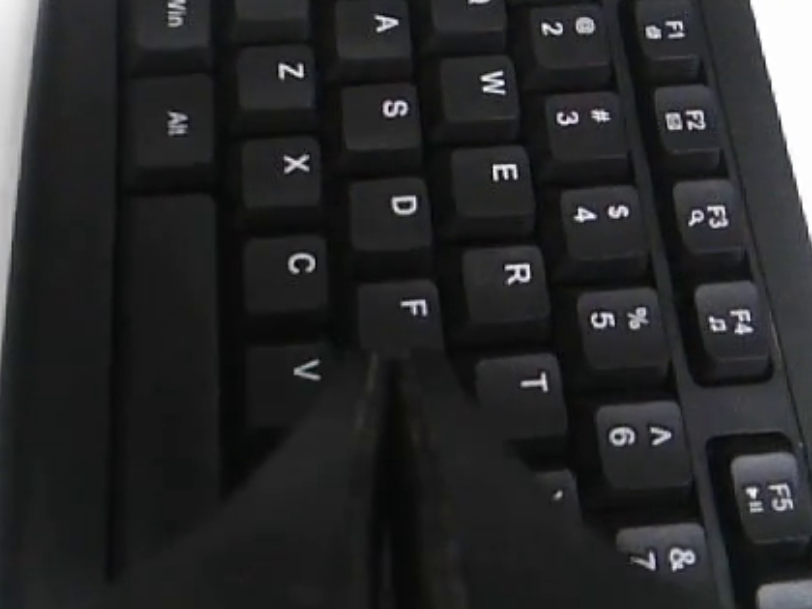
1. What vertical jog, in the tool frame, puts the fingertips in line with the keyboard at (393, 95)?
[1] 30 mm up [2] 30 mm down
1
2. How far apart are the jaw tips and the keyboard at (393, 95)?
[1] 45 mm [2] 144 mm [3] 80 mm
3
